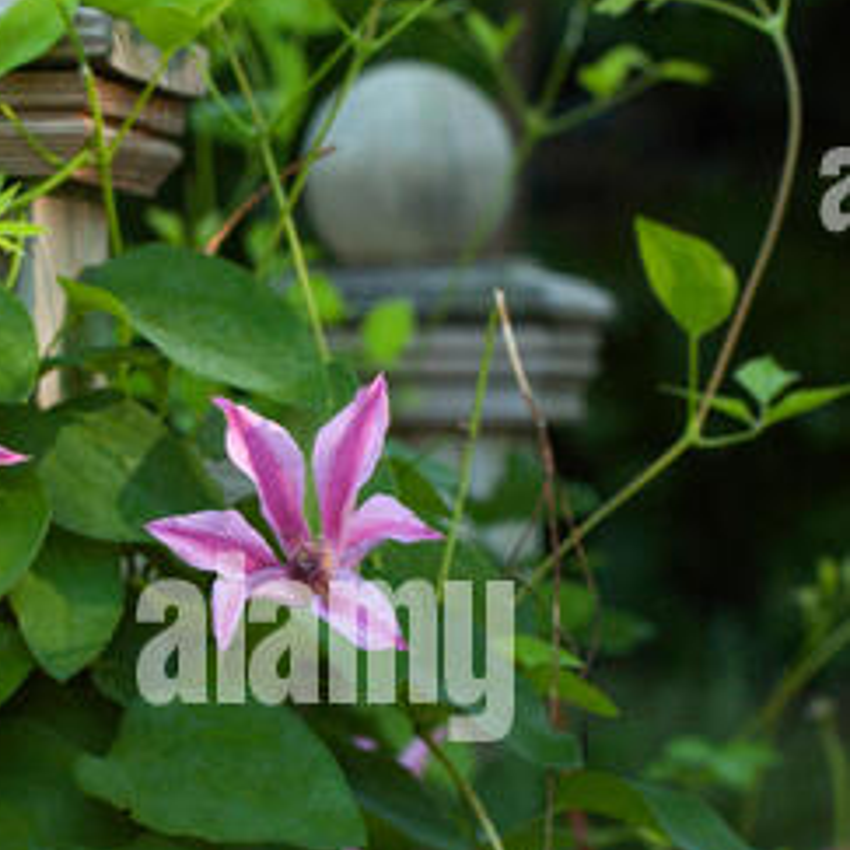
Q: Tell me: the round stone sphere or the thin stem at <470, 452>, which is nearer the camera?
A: thin stem
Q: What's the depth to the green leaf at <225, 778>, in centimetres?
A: 61.6
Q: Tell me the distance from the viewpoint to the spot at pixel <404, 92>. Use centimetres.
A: 159.5
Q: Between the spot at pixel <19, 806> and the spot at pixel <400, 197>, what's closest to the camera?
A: spot at pixel <19, 806>
